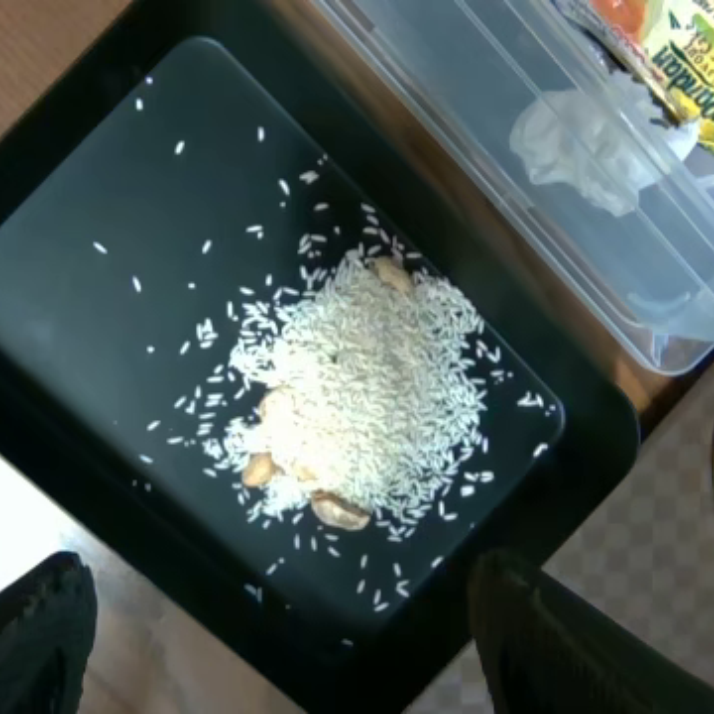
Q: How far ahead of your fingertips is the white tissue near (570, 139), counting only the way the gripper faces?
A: The white tissue near (570, 139) is 17.6 centimeters ahead.
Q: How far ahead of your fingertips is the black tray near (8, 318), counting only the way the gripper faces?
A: The black tray near (8, 318) is 18.0 centimeters ahead.
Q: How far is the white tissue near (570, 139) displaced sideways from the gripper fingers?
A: Around 10.8 centimeters right.
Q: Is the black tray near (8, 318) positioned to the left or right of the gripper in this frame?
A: Easy: left.
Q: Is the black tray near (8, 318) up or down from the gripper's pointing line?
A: Move the gripper down.
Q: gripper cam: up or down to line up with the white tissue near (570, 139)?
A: Up in the wrist-cam view.
